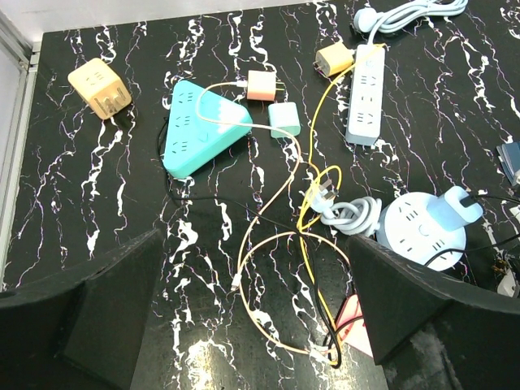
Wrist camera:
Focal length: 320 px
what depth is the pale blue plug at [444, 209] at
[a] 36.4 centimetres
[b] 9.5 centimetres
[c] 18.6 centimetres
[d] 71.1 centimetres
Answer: [a]
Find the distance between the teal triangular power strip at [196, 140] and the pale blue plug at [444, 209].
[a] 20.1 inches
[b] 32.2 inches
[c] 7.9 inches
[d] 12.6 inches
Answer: [d]
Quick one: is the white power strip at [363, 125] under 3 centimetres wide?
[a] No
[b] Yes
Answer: [a]
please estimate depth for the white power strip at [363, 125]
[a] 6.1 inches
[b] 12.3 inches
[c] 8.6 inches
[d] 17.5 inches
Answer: [d]
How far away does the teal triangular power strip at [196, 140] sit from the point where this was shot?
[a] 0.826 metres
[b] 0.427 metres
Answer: [b]
